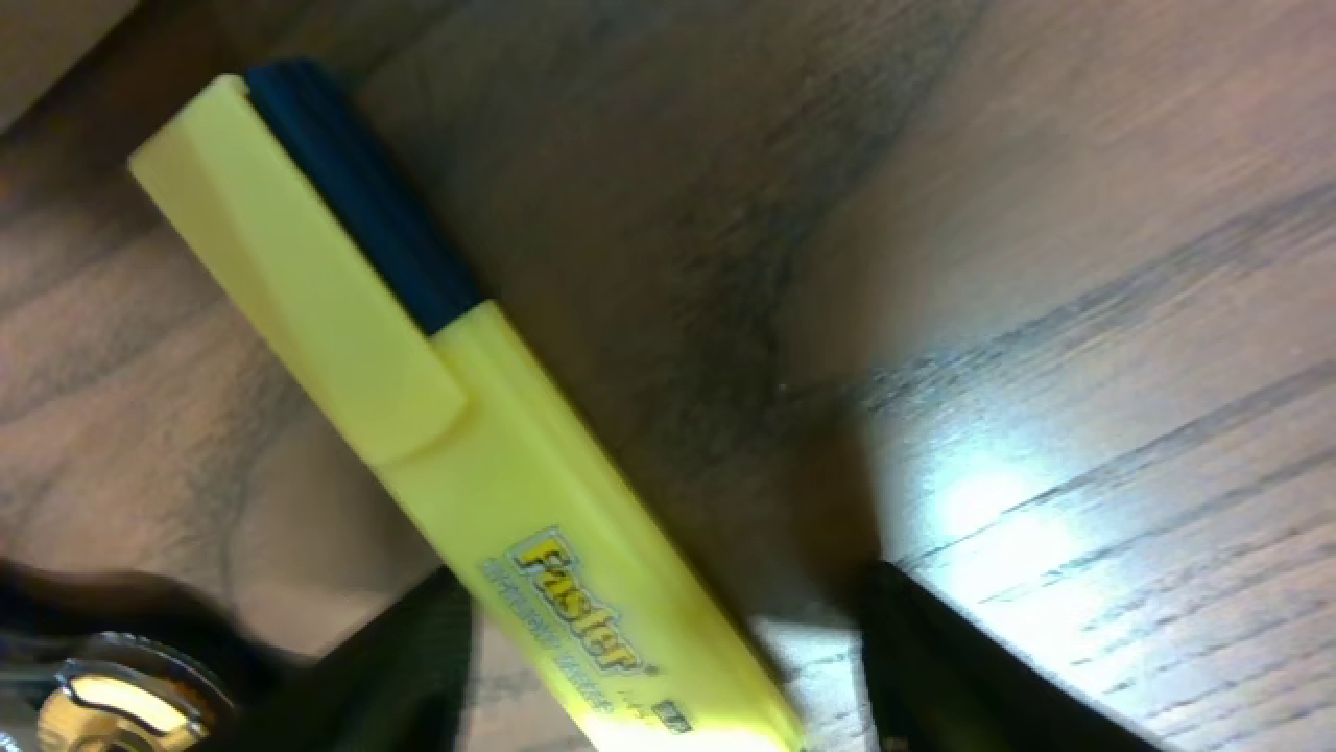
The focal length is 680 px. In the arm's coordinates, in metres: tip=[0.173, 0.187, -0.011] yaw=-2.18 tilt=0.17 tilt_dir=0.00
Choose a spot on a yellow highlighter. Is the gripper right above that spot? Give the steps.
Yellow highlighter: at (418, 397)
Spot straight below the gripper: (660, 622)
Offset right in the picture ≈ -0.028 m
Offset up in the picture ≈ 0.034 m
Picture right, in the arm's axes = (cos(yaw), sin(yaw)) = (cos(-2.18), sin(-2.18)) = (-0.572, -0.820)
Picture up, in the arm's axes = (-sin(yaw), cos(yaw)) = (0.820, -0.572)
Move = offset right × picture right + offset up × picture up = -0.028 × (-0.572, -0.820) + 0.034 × (0.820, -0.572) = (0.044, 0.004) m
New position = tip + move = (0.173, 0.187) + (0.044, 0.004) = (0.217, 0.191) m
Length of the move = √(0.044² + 0.004²) = 0.044 m
Lined up (within 0.02 m)? 0.044 ≥ 0.02, so no
